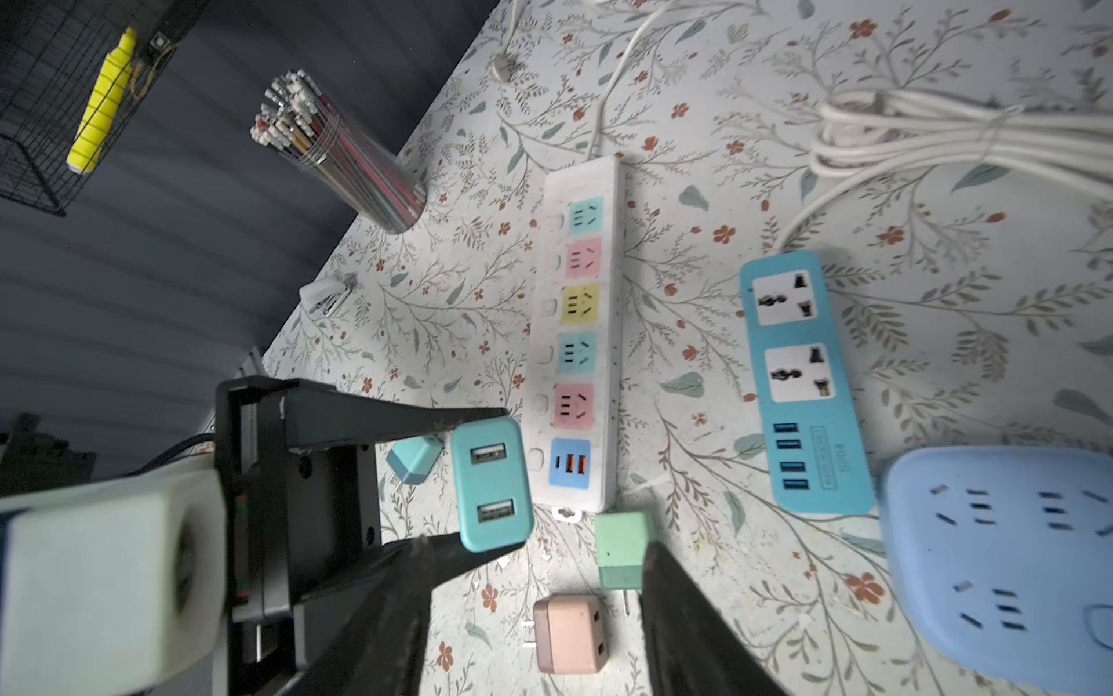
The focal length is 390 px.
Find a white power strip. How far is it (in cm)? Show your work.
Position in the image: (570, 419)
Opposite edges: (567, 507), (578, 164)
Span in pixels = sqrt((578 - 567)^2 + (507 - 164)^2) = 343 px
Real span ≈ 29.7 cm
Distance = focal length * real span / span in pixels = 390 * 29.7 / 343 = 33.8 cm
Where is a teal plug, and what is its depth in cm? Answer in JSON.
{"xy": [411, 457], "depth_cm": 38.8}
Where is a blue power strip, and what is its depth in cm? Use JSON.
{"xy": [813, 438], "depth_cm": 23.6}
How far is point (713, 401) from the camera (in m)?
0.30
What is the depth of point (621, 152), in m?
0.41
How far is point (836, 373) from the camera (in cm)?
24.0
